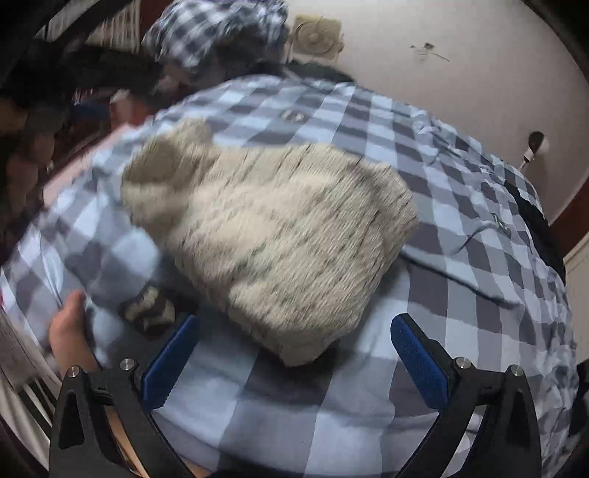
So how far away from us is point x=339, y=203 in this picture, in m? Roughly 0.170 m.
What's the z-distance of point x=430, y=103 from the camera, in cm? I'd estimate 140.0 cm.
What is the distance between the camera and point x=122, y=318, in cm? The depth is 18.6 cm.
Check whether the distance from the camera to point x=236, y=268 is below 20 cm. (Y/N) Y
